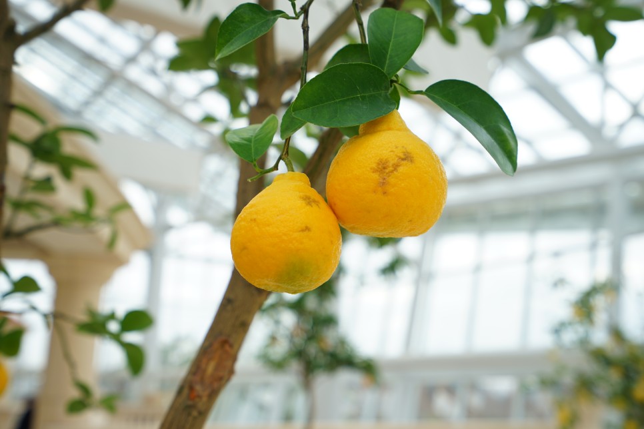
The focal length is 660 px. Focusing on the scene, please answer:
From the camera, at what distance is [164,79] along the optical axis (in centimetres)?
1423

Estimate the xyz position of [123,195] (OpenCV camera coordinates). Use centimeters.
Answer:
(-125, -12, 415)

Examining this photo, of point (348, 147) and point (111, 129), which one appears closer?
point (348, 147)

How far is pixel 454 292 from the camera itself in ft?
42.9

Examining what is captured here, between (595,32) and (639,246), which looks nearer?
(595,32)

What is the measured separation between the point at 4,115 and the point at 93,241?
10.0ft

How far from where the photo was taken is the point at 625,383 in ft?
19.6

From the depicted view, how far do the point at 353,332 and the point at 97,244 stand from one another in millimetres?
11115

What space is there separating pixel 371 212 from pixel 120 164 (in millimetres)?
8733

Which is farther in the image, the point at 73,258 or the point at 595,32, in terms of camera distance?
the point at 73,258

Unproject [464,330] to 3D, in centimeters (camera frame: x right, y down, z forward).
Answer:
(272, 221, 1259)

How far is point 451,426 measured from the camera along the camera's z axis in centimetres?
881

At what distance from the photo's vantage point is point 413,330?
13344 millimetres

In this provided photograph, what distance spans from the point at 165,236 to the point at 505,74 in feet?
37.0

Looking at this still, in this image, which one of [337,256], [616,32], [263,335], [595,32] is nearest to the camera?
[337,256]

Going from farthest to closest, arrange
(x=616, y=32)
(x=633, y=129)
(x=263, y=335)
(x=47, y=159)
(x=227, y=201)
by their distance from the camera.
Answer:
1. (x=227, y=201)
2. (x=263, y=335)
3. (x=633, y=129)
4. (x=616, y=32)
5. (x=47, y=159)

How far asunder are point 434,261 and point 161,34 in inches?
277

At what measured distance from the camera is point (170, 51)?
43.4 ft

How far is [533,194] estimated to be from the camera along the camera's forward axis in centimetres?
1209

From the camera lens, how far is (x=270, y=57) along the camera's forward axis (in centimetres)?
95

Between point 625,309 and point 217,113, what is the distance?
935cm

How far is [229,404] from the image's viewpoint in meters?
16.6

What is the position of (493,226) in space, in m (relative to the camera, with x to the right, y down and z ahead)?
(3.44, 0.23, 13.20)
